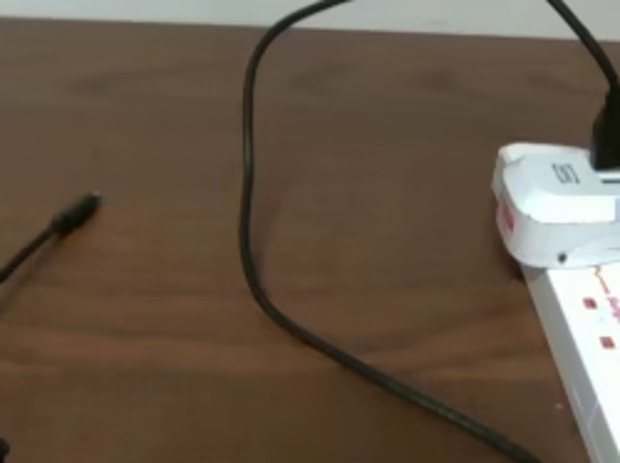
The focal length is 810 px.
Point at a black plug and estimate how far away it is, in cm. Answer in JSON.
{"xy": [613, 127], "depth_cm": 34.0}
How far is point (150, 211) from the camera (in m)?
0.403
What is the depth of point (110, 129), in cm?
46.7
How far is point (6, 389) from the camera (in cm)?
30.3
